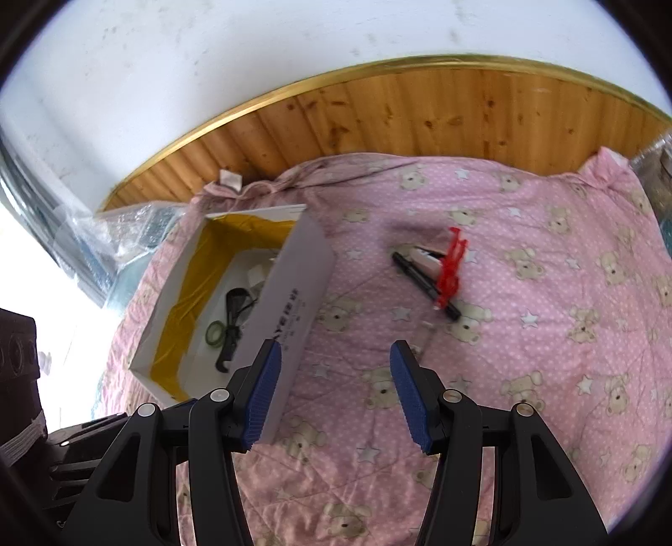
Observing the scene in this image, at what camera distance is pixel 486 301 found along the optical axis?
0.961 feet

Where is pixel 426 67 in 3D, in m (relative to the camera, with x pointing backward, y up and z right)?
(-0.270, 0.313, 0.137)

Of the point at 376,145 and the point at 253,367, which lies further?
the point at 376,145

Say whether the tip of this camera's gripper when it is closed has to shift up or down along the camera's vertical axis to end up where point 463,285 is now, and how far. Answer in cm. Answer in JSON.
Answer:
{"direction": "up", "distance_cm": 2.7}

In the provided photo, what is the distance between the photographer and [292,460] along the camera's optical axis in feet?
0.874

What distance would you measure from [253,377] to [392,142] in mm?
453

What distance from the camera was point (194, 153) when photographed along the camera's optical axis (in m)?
0.523

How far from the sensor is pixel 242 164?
0.539m

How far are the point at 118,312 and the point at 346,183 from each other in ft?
2.711

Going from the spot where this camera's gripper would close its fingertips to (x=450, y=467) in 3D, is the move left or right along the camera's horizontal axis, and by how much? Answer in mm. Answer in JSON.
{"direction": "right", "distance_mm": 28}

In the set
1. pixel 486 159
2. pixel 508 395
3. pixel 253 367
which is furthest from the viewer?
pixel 486 159

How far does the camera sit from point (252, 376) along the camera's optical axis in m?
0.087

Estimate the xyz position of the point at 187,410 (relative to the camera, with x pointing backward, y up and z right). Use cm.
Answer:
(-6.9, -4.5, -5.0)

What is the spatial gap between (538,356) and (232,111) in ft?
2.121

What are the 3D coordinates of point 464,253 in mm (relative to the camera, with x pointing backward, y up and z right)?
(-332, 35, 184)

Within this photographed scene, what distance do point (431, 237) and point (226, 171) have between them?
461 mm

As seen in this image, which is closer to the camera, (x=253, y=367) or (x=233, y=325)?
(x=253, y=367)

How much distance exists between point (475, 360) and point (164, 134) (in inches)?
31.27

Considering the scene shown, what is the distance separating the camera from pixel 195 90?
0.370 meters

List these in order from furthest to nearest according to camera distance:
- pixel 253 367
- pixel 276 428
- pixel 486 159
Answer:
pixel 486 159 > pixel 276 428 > pixel 253 367

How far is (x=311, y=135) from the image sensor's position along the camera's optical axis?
17.35 inches

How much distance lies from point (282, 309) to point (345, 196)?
263 millimetres

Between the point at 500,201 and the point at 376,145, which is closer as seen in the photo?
the point at 500,201

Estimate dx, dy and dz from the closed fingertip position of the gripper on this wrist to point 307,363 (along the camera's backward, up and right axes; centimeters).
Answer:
(-20.7, -8.0, -3.7)

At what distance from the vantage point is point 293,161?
1.670 ft

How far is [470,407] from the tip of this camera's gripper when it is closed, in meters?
0.075

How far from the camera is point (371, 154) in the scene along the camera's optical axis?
442 mm
